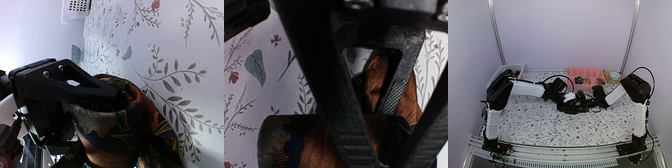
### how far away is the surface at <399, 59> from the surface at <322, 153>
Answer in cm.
7.1 cm

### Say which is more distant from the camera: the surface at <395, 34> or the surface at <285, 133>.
the surface at <395, 34>

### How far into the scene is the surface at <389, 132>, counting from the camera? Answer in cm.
6.7 cm

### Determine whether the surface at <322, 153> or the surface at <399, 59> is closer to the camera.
the surface at <322, 153>

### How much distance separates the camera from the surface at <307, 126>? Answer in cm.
7.5 cm

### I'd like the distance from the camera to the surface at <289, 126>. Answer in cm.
7.6 cm

